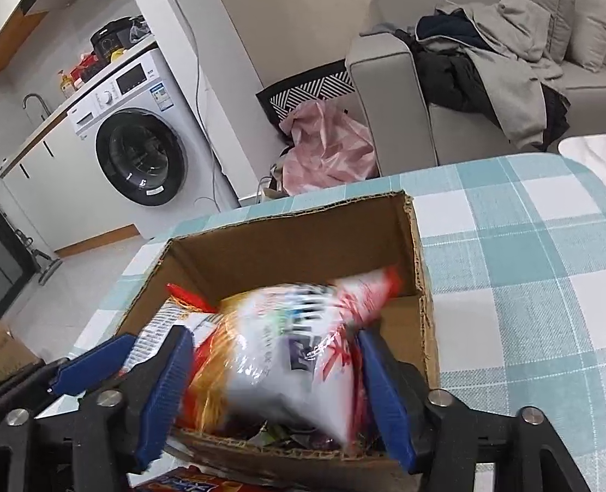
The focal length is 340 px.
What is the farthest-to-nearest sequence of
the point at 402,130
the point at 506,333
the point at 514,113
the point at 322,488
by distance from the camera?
the point at 402,130 > the point at 514,113 > the point at 506,333 > the point at 322,488

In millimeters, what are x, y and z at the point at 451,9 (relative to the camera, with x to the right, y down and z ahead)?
(649, -988, 1042)

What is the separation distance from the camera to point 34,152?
158.0 centimetres

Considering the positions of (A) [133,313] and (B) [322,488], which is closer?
(B) [322,488]

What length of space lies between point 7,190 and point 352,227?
2.89m

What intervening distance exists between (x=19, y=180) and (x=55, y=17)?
1243 millimetres

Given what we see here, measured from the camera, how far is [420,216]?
14.08 inches

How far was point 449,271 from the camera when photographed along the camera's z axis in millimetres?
284

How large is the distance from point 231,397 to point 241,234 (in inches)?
5.94

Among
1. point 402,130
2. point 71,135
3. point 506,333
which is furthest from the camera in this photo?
point 71,135

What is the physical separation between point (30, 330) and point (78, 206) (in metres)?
0.89

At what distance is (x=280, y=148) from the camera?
6.177 ft

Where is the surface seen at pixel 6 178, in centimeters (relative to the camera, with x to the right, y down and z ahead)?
(-226.4, -54.0, 177.2)

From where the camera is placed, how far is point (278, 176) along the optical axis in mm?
1640

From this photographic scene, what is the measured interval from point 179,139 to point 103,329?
3.787 ft

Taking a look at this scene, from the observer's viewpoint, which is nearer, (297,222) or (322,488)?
(322,488)

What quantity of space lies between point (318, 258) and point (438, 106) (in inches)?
35.64

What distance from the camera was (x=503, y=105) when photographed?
793mm

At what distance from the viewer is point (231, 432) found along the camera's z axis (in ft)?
0.43

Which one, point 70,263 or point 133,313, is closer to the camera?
point 133,313

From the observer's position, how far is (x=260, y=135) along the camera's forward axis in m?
1.69

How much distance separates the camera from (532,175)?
340 mm

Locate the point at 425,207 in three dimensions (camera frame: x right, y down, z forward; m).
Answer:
(0.143, -0.045, 0.368)
